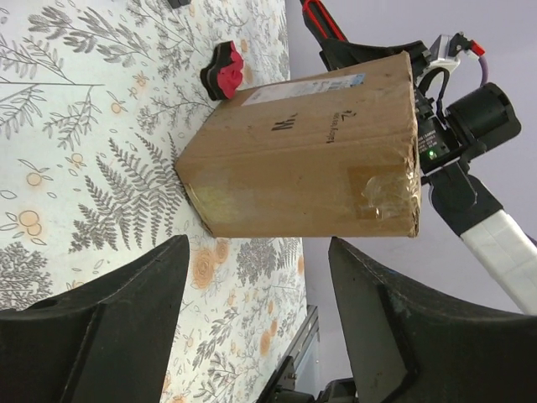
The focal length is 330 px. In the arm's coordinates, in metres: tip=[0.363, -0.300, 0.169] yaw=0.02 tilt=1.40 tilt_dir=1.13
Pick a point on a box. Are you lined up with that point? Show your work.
Box: pixel (312, 155)
Where the gripper would land if lowered straight down: (42, 250)
Error right in the picture ≈ 0.111 m
Error up in the picture ≈ 0.081 m
Picture right, in the arm's axes = (cos(yaw), sin(yaw)) = (cos(0.02), sin(0.02)) = (1.000, 0.020)
Picture up, in the arm's axes = (-sin(yaw), cos(yaw)) = (-0.020, 1.000)
Move = error right * picture right + error up * picture up = 0.111 * (1.000, 0.020) + 0.081 * (-0.020, 1.000) = (0.109, 0.083) m
Goal = tip + move = (0.363, -0.300) + (0.109, 0.083) = (0.472, -0.217) m
Length of the move = sqrt(0.109^2 + 0.083^2) = 0.137 m
Lined up (within 0.02 m)? 0.137 >= 0.02, so no
